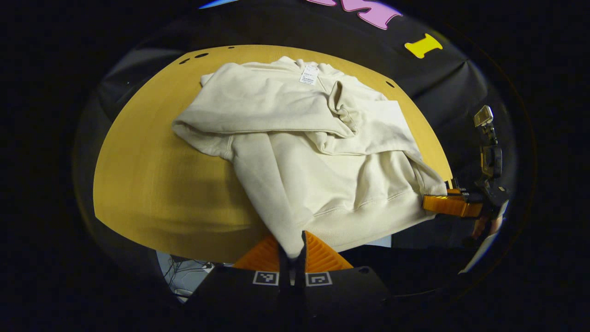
(1) Say how far the spot at pixel x=262, y=147 is from the cream sweatshirt seen at x=295, y=138. Tell me briefly.
Solution: Roughly 1.9in.
(2) Distance of the spot at pixel x=408, y=122 relative to the spot at pixel x=305, y=160? Tell me briefly.
Solution: 16.7in or so.
(3) Quick check: how far is the spot at pixel x=295, y=228 from the spot at pixel x=348, y=82? Tell me briefly.
Solution: About 16.9in.
(4) Using depth, how far is the spot at pixel x=376, y=207 from the spot at pixel x=275, y=222? Tell me briefly.
Solution: Roughly 5.7in in a straight line.
(5) What's the depth to the cream sweatshirt seen at x=295, y=138? Tell me briefly.
Solution: Roughly 7.6in.
(6) depth check: the spot at pixel x=262, y=147 beyond the spot at pixel x=295, y=228?
Solution: yes
